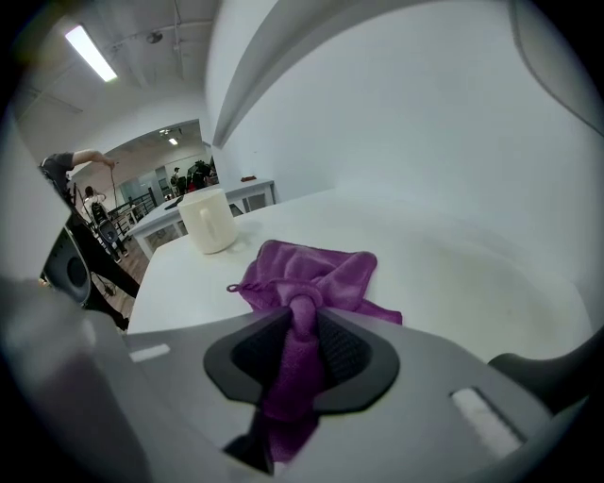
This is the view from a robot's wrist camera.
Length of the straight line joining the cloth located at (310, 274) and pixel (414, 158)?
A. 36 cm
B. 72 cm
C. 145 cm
A
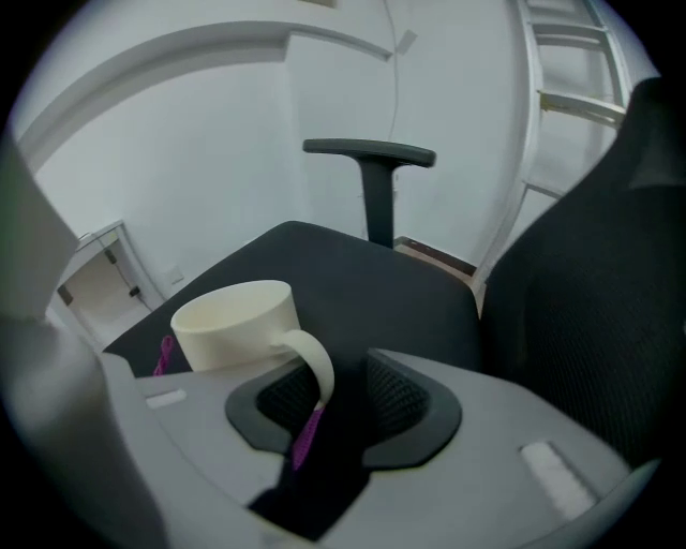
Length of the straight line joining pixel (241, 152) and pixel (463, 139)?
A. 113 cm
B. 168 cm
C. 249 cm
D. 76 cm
A
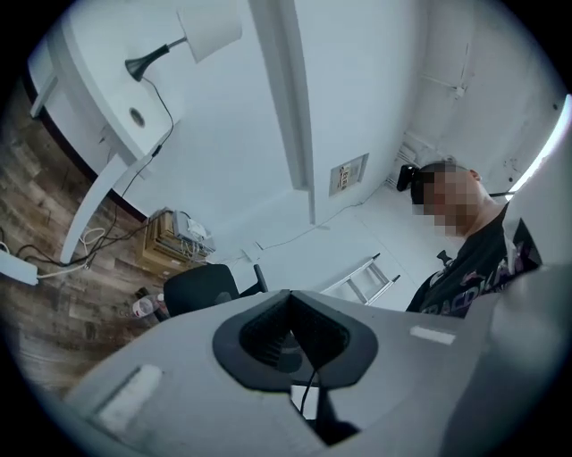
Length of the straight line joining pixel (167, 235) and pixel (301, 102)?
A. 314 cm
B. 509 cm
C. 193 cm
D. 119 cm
D
